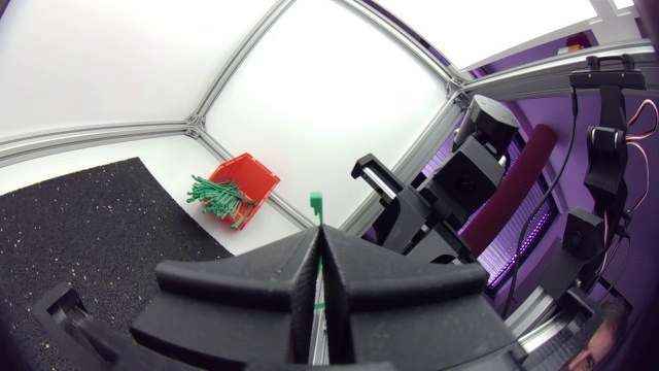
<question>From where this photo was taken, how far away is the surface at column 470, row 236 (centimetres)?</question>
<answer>196.1 cm</answer>
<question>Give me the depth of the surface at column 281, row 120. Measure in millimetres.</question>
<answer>809 mm</answer>
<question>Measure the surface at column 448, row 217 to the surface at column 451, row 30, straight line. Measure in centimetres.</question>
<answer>60.6 cm</answer>
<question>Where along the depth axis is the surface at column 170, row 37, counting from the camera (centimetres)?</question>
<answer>44.8 cm</answer>
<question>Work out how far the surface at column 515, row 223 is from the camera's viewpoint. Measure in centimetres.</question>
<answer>238.4 cm</answer>
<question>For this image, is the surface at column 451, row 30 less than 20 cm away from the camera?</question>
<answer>no</answer>
